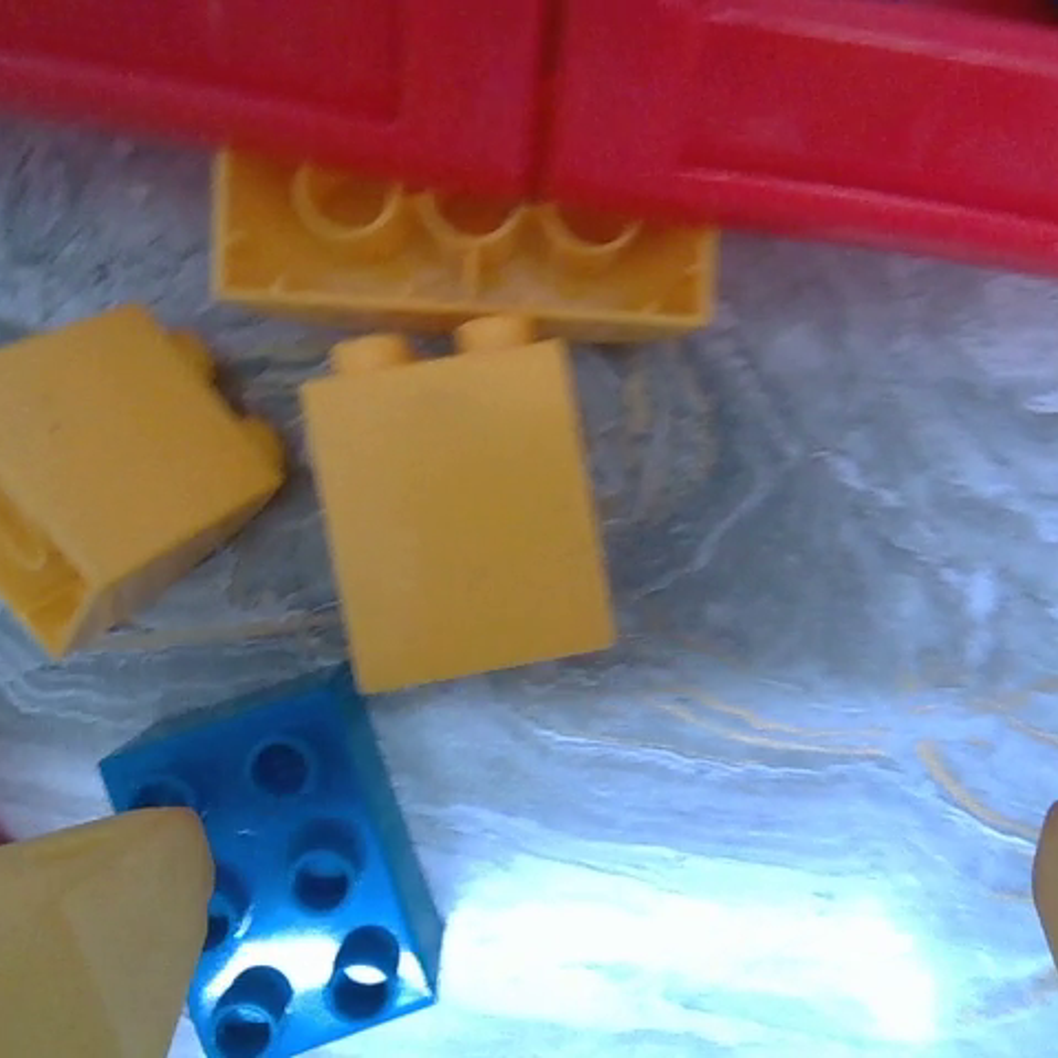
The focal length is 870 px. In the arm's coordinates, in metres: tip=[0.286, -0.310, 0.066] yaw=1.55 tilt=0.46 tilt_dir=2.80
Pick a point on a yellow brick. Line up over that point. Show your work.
Yellow brick: pixel (82, 461)
Spot straight below the gripper: (572, 744)
Gap right in the picture ≈ -0.062 m
Gap up in the picture ≈ 0.044 m
Picture right, in the arm's axes = (cos(yaw), sin(yaw)) = (cos(1.55), sin(1.55)) = (0.021, 1.000)
Picture up, in the arm's axes = (-sin(yaw), cos(yaw)) = (-1.000, 0.021)
Move = gap right · picture right + gap up · picture up = -0.062 · (0.021, 1.000) + 0.044 · (-1.000, 0.021) = (-0.045, -0.061) m
Goal = tip + move = (0.286, -0.310) + (-0.045, -0.061) = (0.241, -0.371) m
Length of the move = √((-0.045)² + (-0.061)²) = 0.076 m
Lined up before moving (within 0.02 m)? 0.076 ≥ 0.02, so no
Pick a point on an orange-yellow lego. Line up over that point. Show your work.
Orange-yellow lego: pixel (314, 241)
Spot straight below the gripper: (572, 744)
Gap right in the picture ≈ -0.036 m
Gap up in the picture ≈ 0.072 m
Picture right, in the arm's axes = (cos(yaw), sin(yaw)) = (cos(1.55), sin(1.55)) = (0.021, 1.000)
Picture up, in the arm's axes = (-sin(yaw), cos(yaw)) = (-1.000, 0.021)
Move = gap right · picture right + gap up · picture up = -0.036 · (0.021, 1.000) + 0.072 · (-1.000, 0.021) = (-0.073, -0.034) m
Goal = tip + move = (0.286, -0.310) + (-0.073, -0.034) = (0.213, -0.344) m
Length of the move = √((-0.073)² + (-0.034)²) = 0.081 m
Lined up before moving (within 0.02 m)? 0.081 ≥ 0.02, so no
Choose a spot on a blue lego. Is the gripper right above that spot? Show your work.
Blue lego: pixel (322, 937)
Spot straight below the gripper: (572, 744)
Gap right in the picture ≈ -0.036 m
Gap up in the picture ≈ -0.021 m
Picture right, in the arm's axes = (cos(yaw), sin(yaw)) = (cos(1.55), sin(1.55)) = (0.021, 1.000)
Picture up, in the arm's axes = (-sin(yaw), cos(yaw)) = (-1.000, 0.021)
Move = gap right · picture right + gap up · picture up = -0.036 · (0.021, 1.000) + (-0.021) · (-1.000, 0.021) = (0.020, -0.036) m
Goal = tip + move = (0.286, -0.310) + (0.020, -0.036) = (0.306, -0.346) m
Length of the move = √(0.020² + (-0.036)²) = 0.041 m
Lined up (within 0.02 m)? 0.041 ≥ 0.02, so no
